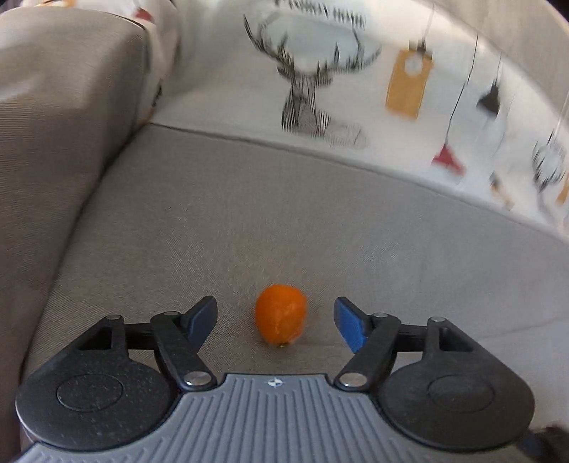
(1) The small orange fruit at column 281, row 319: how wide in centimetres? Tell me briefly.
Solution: Around 3.4 centimeters across.
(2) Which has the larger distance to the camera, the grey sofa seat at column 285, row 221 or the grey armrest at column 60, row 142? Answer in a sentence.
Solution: The more distant is the grey sofa seat.
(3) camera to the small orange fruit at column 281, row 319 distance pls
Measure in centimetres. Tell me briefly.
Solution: 15.7 centimeters.
